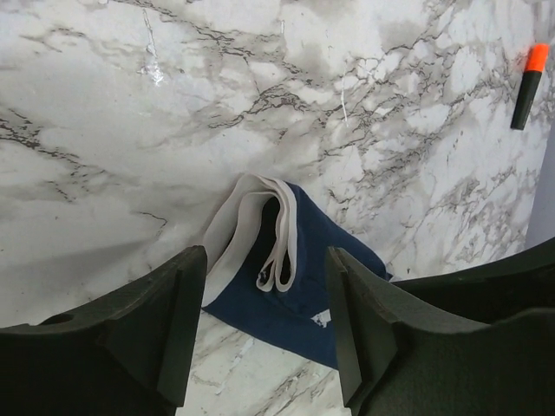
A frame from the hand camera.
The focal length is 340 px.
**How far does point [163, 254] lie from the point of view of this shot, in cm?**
From the viewpoint of this photo, point [163, 254] is 16.8 centimetres away.

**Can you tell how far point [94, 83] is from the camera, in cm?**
Point [94, 83] appears at a camera distance of 13.1 centimetres.

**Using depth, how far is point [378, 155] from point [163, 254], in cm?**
Between point [378, 155] and point [163, 254], the distance is 18.1 centimetres.

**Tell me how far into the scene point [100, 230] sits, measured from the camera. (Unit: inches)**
Point [100, 230] has a depth from the camera of 5.7 inches.

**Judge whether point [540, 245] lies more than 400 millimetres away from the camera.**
No

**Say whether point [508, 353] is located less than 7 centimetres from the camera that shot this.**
Yes

